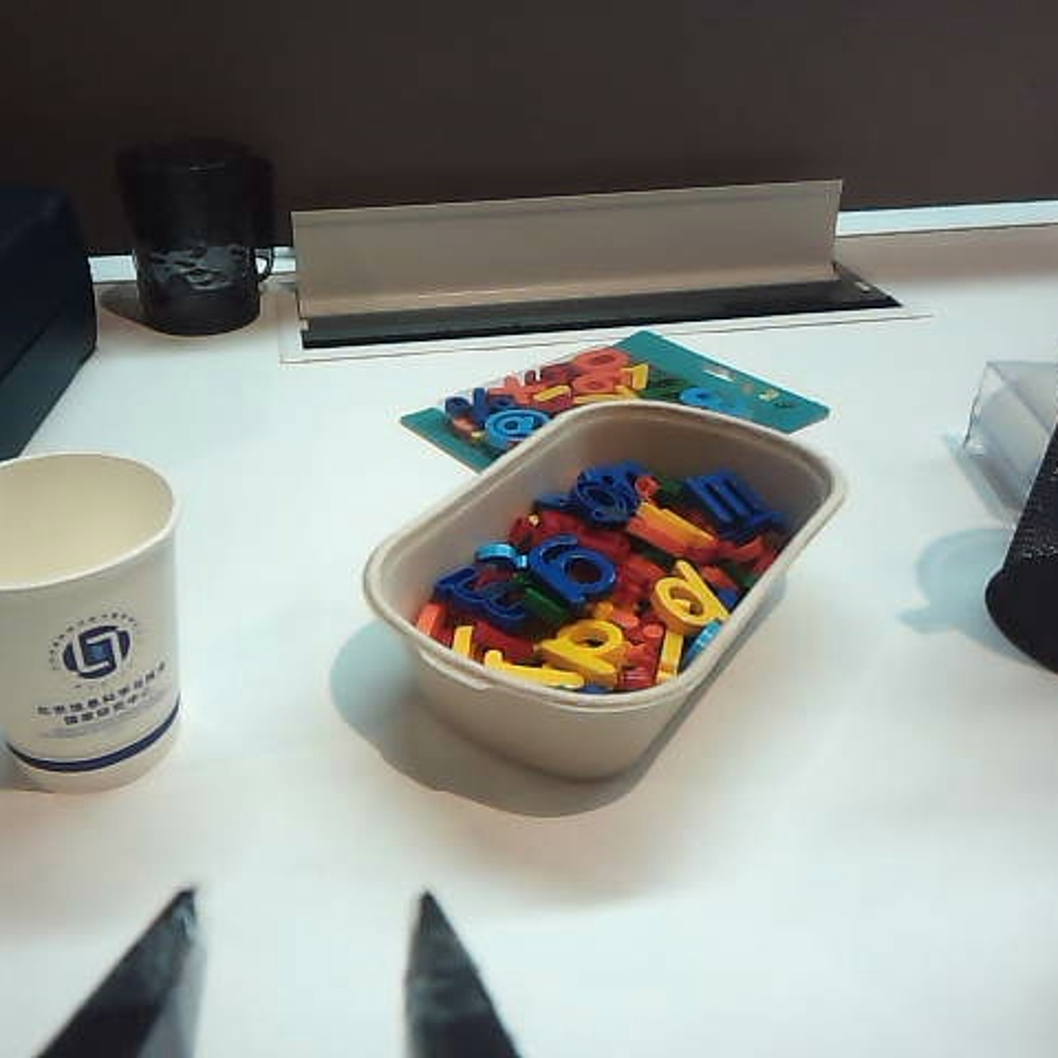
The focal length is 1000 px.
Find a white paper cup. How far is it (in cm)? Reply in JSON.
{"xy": [38, 556], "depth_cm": 31.8}
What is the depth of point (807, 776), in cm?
30.8
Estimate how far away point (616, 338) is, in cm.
59.7
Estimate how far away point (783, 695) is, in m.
0.338
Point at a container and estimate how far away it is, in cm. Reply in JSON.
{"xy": [563, 732], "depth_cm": 28.4}
